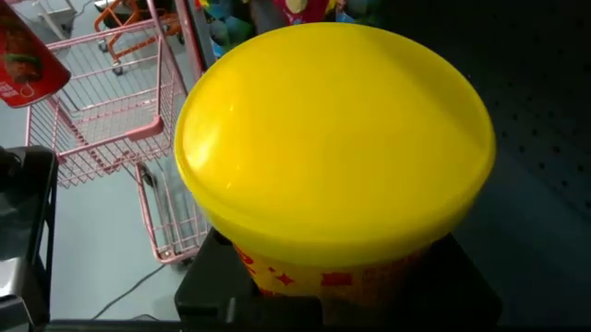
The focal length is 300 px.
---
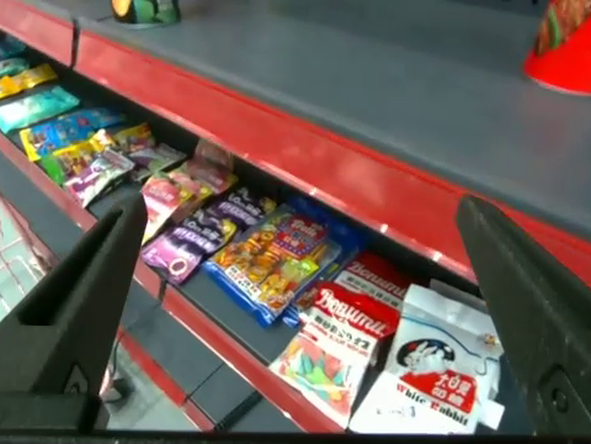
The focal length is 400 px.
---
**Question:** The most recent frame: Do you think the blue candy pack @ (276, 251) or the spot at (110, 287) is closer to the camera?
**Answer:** The spot at (110, 287), it seems.

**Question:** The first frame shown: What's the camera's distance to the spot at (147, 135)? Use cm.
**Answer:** Somewhere near 72 centimetres.

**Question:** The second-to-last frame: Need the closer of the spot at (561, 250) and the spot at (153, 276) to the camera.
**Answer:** The spot at (561, 250), it seems.

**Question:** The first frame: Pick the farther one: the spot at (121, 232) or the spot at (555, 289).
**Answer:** My answer is the spot at (121, 232).

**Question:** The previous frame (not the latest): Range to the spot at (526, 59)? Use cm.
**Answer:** Close to 29 centimetres.

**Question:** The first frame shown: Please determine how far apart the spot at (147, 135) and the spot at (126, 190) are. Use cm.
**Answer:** Just about 101 centimetres.

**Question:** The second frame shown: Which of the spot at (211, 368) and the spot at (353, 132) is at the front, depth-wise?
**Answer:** The spot at (353, 132) is in front.

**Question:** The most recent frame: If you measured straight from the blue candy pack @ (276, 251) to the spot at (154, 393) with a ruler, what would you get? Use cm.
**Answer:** 63 centimetres

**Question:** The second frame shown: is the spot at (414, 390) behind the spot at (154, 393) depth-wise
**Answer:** No

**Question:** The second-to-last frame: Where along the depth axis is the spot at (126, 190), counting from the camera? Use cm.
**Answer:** Depth: 157 centimetres.

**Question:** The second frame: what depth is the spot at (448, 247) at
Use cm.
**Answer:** Maybe 22 centimetres.

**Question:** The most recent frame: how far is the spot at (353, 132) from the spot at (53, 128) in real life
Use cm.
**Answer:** They're about 98 centimetres apart.

